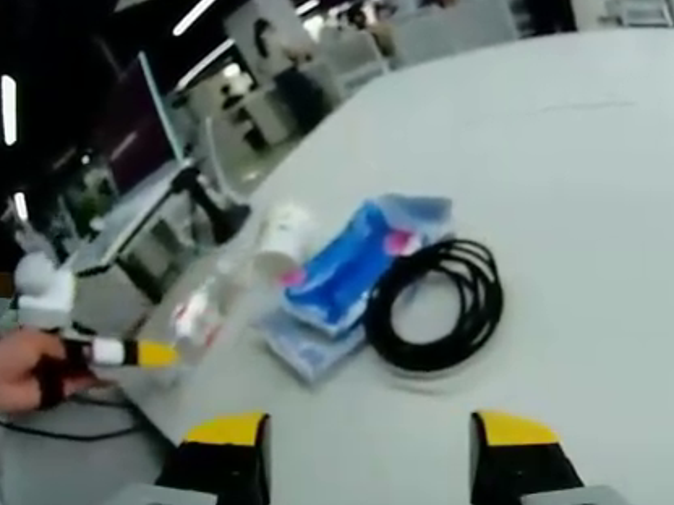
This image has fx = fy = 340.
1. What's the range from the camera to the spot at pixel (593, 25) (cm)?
190.2 cm
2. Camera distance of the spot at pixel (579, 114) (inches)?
14.2 in
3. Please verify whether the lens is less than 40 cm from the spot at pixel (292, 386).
Yes
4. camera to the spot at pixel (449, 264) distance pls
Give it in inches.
11.3 in
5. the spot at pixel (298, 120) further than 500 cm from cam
No
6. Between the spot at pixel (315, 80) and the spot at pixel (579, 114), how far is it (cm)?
347.5 cm
